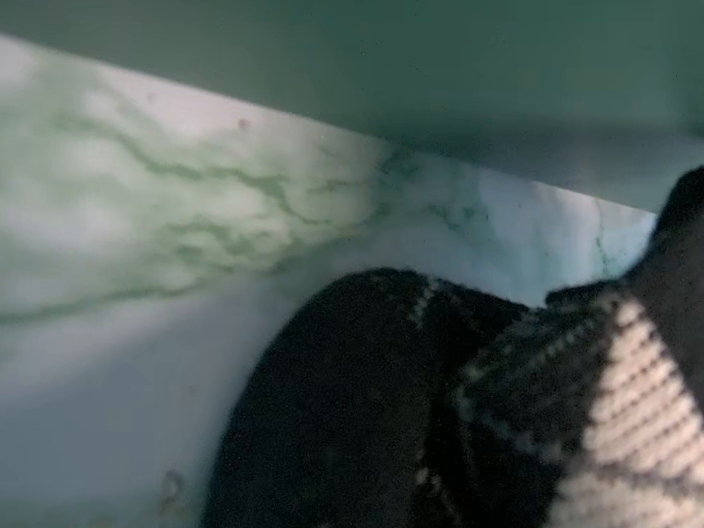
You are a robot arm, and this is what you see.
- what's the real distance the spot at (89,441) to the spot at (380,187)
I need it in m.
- Approx. 0.051 metres.
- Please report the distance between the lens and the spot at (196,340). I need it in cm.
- Approx. 7.0 centimetres.
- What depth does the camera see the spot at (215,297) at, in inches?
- Approx. 2.8 inches.
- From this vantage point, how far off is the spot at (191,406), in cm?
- Approx. 7.0 centimetres.
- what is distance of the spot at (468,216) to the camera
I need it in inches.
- Approx. 4.0 inches.
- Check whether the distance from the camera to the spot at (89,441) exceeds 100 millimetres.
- No.
